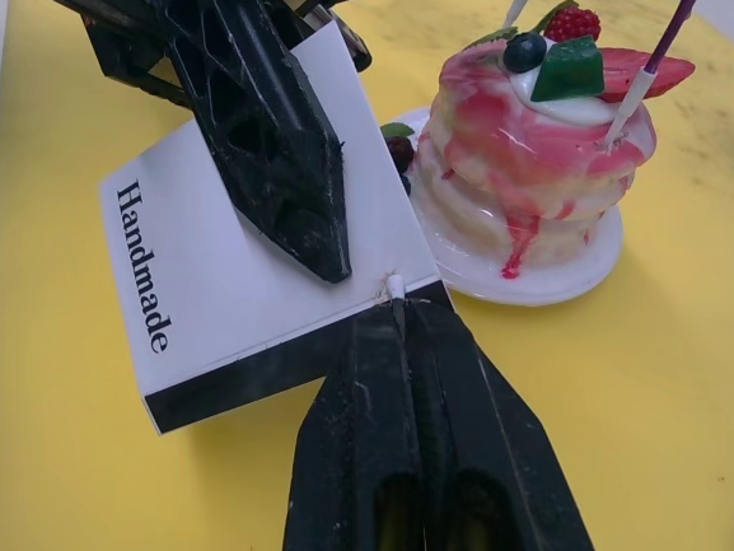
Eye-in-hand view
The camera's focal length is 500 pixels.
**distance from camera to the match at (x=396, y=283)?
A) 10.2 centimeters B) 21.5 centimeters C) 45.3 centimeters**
A

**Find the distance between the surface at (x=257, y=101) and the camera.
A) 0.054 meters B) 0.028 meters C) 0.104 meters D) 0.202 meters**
C

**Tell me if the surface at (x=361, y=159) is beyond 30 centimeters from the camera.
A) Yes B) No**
B

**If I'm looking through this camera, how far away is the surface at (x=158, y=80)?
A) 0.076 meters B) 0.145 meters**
B

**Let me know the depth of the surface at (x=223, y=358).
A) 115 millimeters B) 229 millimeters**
A

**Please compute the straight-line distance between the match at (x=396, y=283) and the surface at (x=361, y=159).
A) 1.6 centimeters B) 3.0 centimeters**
B

